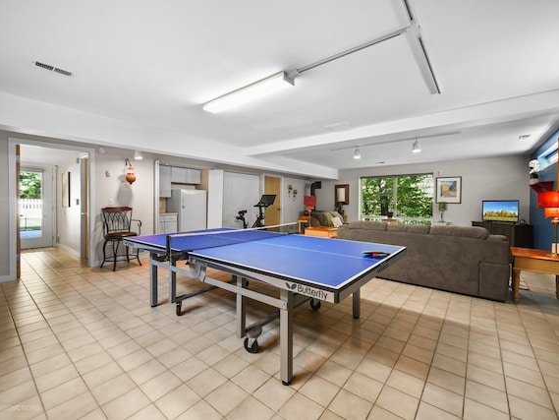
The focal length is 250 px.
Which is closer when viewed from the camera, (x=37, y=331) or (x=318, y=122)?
(x=37, y=331)

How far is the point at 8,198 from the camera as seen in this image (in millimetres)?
3900

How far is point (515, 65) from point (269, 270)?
9.66 feet

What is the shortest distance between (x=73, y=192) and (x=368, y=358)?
6997 millimetres

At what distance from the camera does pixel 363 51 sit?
2207 millimetres

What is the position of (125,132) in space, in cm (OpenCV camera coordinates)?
(-256, -129, 422)

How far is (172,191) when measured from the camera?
6128mm

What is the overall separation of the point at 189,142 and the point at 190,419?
15.3 ft

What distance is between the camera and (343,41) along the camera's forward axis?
2.07m

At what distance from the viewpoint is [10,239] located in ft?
12.9

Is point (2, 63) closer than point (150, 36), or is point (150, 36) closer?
point (150, 36)

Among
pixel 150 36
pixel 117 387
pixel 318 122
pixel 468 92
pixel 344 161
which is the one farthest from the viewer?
pixel 344 161

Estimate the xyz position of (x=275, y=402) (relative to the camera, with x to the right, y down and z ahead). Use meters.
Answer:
(-0.03, 1.21, 1.59)

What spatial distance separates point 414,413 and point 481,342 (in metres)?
1.29

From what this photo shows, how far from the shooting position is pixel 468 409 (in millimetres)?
1553

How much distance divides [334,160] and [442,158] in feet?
9.91

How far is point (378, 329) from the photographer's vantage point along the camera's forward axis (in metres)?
2.53

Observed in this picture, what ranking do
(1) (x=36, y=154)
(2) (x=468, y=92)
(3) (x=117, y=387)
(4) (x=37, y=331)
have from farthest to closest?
(1) (x=36, y=154), (2) (x=468, y=92), (4) (x=37, y=331), (3) (x=117, y=387)

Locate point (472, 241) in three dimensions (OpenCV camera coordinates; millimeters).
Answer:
(2513, 410, 3299)

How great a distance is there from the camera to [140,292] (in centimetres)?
346

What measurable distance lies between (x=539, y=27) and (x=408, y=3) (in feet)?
3.55

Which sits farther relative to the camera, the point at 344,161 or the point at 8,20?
the point at 344,161

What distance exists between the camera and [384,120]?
4002mm
